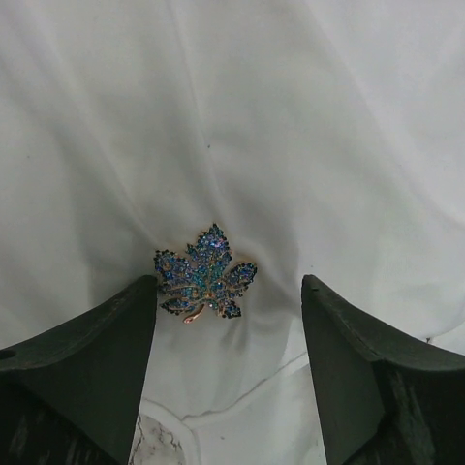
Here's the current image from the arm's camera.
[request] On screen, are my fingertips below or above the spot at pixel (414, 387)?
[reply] In the picture, the fingertips are above the spot at pixel (414, 387).
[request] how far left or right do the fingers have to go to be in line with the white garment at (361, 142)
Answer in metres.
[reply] Approximately 0.056 metres right.
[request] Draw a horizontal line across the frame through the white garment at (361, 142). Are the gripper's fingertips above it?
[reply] No.
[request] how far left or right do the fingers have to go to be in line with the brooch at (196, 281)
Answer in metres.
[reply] Approximately 0.013 metres left.
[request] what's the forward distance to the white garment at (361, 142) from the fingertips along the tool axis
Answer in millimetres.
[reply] Estimated 50 millimetres.
